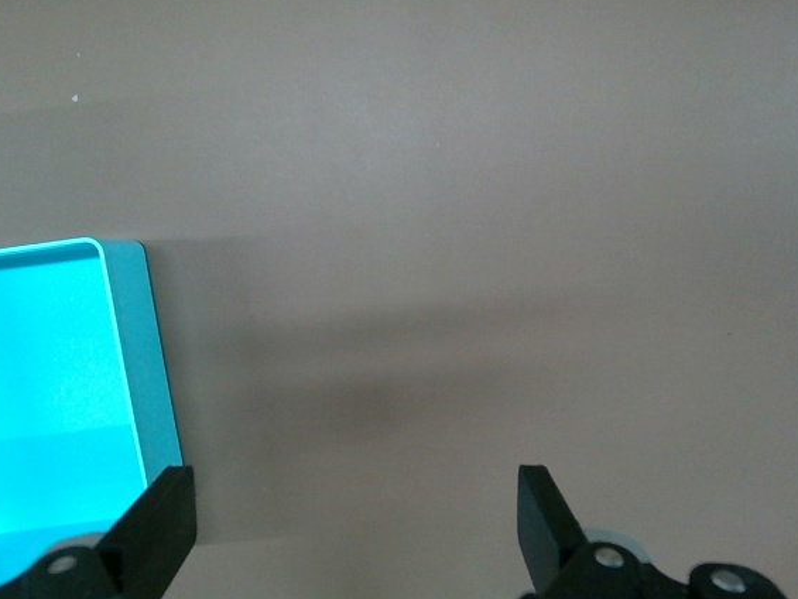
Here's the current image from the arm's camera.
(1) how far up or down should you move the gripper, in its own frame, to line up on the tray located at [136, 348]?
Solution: 4.2 cm down.
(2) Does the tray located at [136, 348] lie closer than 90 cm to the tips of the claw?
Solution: Yes.
